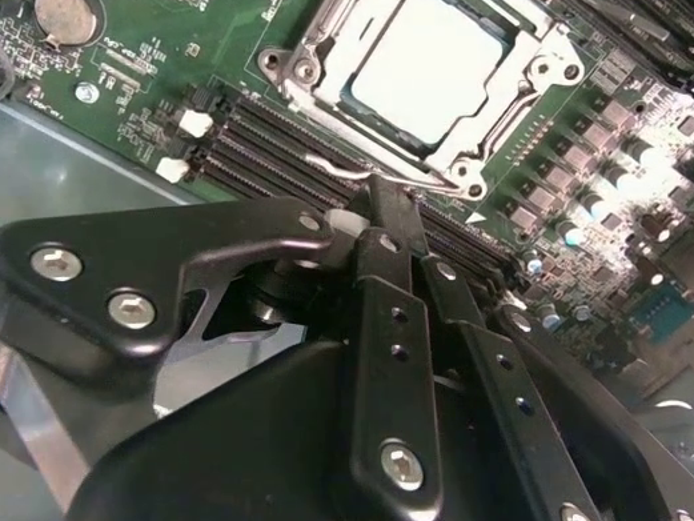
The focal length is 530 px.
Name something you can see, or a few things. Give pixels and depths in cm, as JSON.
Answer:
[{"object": "motherboard", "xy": [177, 39], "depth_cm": 18.5}, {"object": "cpu", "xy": [436, 59], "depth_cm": 18.1}]

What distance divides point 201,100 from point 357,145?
6.1cm

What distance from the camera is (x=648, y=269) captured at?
0.755ft

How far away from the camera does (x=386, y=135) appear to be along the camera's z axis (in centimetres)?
20.2

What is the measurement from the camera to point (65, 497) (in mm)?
65

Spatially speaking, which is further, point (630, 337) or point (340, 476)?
point (630, 337)

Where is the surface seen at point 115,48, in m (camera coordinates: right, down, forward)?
(-0.084, -0.077, 0.186)

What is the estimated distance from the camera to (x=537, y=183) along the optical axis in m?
0.214

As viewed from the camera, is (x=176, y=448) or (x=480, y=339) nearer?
(x=176, y=448)

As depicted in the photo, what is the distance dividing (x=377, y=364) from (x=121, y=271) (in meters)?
0.039

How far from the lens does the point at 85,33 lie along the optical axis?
7.01 inches

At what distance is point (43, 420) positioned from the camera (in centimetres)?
6.7

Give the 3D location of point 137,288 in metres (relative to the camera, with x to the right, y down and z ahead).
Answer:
(-0.029, 0.004, 0.074)

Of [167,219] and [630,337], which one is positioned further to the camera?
[630,337]

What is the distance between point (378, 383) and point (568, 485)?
1.13 inches

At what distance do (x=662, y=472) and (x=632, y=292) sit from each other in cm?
17.7

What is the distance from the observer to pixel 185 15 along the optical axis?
181 mm

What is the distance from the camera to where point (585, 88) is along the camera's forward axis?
0.642 feet
